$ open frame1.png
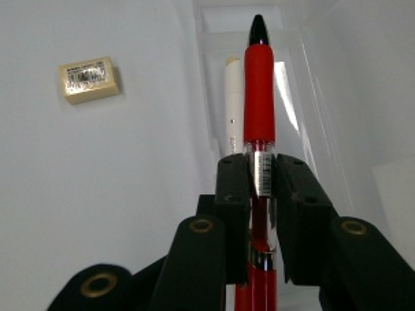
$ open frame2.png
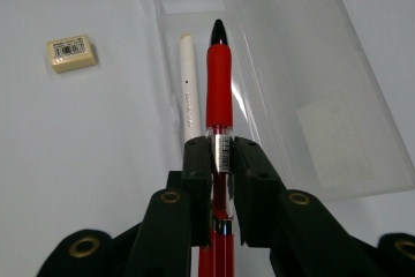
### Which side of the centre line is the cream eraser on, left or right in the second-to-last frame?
left

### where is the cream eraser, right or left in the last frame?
left

